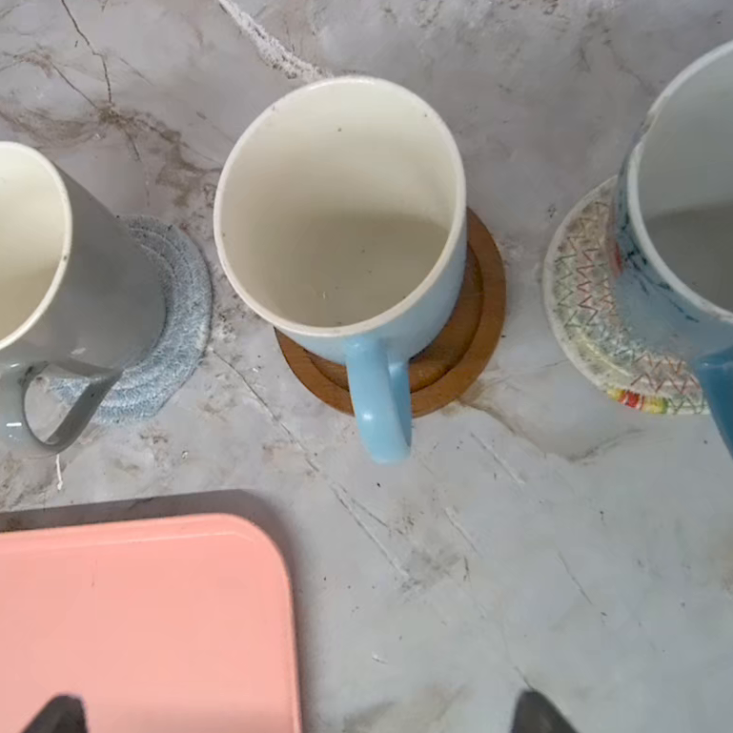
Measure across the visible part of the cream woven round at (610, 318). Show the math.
Actual size ≈ 8.7 cm
Opposite edges: (568, 214), (648, 412)
Apparent size = sqrt((648 - 568)^2 + (412 - 214)^2) = 214 px
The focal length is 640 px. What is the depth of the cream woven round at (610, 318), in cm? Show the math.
Distance = focal length * actual size / apparent size = 640 * 8.7 / 214 = 26.0 cm
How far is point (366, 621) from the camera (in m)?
0.285
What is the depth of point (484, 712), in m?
0.265
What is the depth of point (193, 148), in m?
0.357
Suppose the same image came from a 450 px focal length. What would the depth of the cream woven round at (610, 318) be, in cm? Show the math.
Distance = focal length * actual size / apparent size = 450 * 8.7 / 214 = 18.3 cm
